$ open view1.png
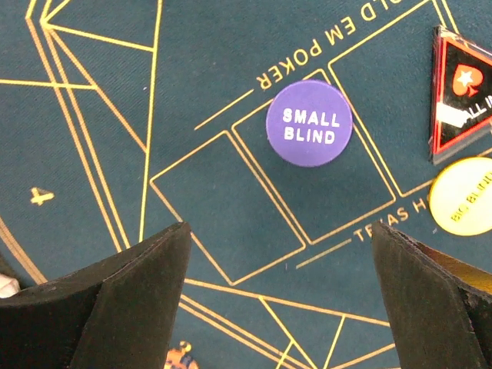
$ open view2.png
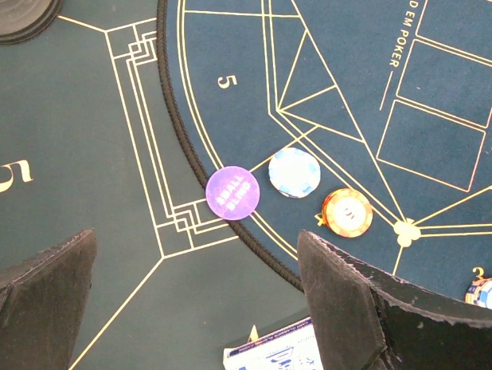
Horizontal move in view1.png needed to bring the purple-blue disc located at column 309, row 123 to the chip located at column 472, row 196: right.
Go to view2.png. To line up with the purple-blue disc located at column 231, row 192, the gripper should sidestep right.
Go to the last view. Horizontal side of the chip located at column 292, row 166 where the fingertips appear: left
